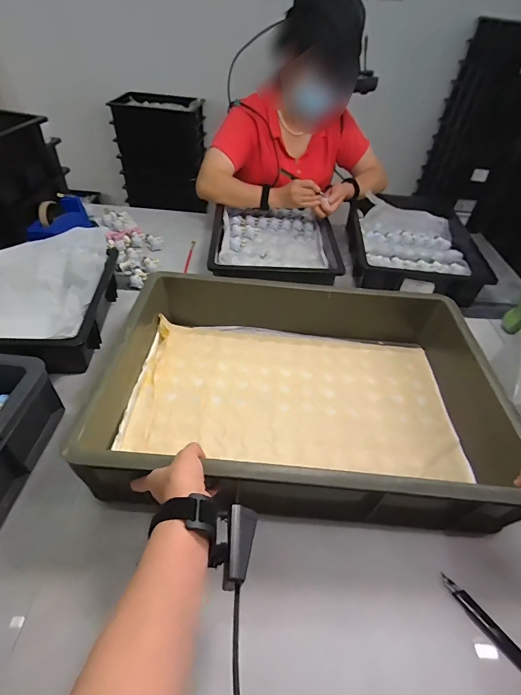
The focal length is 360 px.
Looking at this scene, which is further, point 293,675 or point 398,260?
point 398,260

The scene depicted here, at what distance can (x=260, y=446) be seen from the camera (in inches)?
22.39

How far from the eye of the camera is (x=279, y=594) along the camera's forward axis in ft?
1.463

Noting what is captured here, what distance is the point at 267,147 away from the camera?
1016 millimetres

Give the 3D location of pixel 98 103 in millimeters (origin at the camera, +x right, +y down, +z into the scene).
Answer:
(-907, -1366, 1994)

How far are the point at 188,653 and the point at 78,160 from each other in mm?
2639

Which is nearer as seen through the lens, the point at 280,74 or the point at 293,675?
the point at 293,675

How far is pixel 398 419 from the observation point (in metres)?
0.637

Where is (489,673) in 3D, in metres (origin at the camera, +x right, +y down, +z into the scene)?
(0.260, 0.369, 0.403)

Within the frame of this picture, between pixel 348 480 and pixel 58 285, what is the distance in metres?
0.712

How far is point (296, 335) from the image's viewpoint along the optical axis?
2.437 feet

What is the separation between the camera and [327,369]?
26.89 inches

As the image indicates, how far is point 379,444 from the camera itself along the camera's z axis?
1.958ft

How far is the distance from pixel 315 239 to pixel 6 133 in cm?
77.1

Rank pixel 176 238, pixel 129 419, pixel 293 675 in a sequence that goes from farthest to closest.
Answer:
pixel 176 238, pixel 129 419, pixel 293 675

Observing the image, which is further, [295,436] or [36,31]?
[36,31]

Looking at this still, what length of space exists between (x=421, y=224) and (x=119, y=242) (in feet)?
2.802

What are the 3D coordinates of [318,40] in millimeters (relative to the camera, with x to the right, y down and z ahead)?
(139, -730, 847)

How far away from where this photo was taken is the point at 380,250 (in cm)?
95.0

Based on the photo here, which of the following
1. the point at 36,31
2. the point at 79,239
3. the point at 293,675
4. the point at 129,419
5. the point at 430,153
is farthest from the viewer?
the point at 430,153

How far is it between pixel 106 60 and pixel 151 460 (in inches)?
89.66

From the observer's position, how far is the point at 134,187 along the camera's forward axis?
2011 millimetres

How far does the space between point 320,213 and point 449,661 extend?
2.978ft
